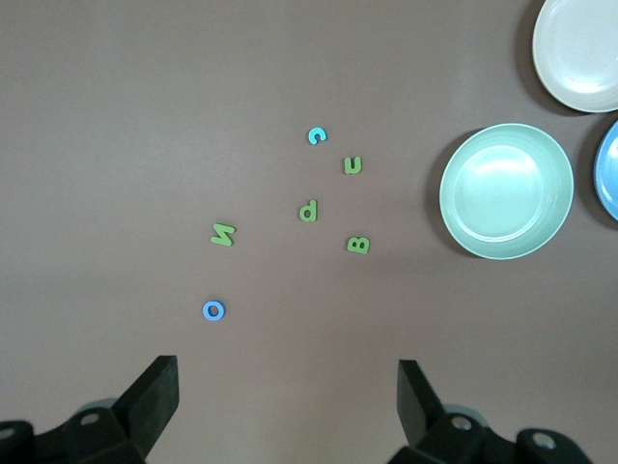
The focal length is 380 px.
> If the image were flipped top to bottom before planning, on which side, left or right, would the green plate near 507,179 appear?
right
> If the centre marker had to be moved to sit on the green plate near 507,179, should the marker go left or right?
right
